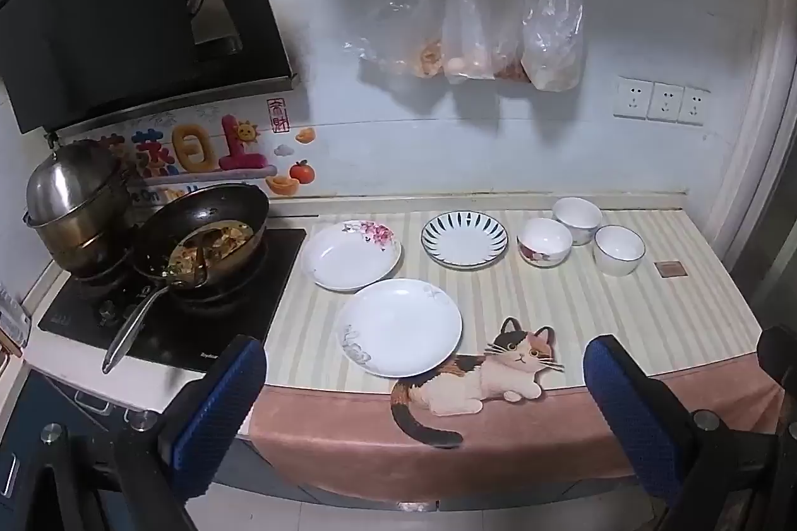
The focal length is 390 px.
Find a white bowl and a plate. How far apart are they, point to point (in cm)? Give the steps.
White bowl: pixel (545, 241), depth ≈ 74.6 cm
Plate: pixel (401, 326), depth ≈ 64.9 cm
Gap across the image ≈ 31.4 cm
Depth gap = 74.6 - 64.9 = 9.7 cm
Distance = √(gap across the image² + depth gap²) = √(31.4² + 9.7²) = 32.9 cm
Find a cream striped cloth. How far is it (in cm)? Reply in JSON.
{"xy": [674, 324], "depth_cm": 60.5}
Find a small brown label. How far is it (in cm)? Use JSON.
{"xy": [671, 267], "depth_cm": 72.3}
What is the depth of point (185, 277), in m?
0.56
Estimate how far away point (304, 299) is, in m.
0.70
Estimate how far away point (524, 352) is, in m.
0.60
